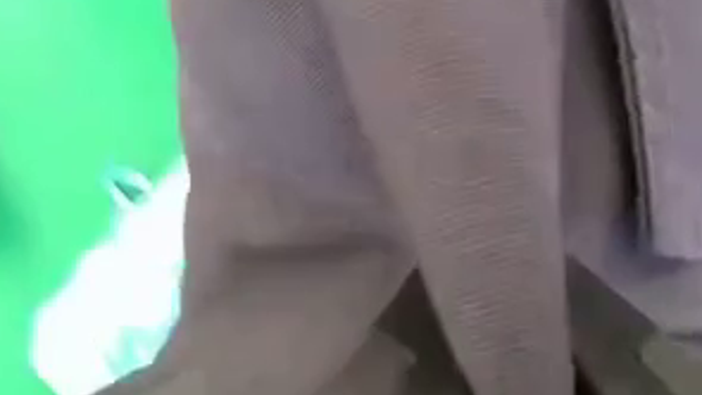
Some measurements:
Relative to the camera, the spot at x=1, y=13 sits at a depth of 57.3 cm.
The spot at x=398, y=341 is at a depth of 7.3 cm.
The straight-line distance between the spot at x=508, y=308 and the spot at x=17, y=44 is 55.7 cm.
In this image, the depth of the spot at x=508, y=308 is roughly 7.5 cm.
In camera coordinates, the spot at x=467, y=108 has a depth of 7.9 cm.
For the spot at x=546, y=372 versus the spot at x=17, y=44, closer to the camera is the spot at x=546, y=372.
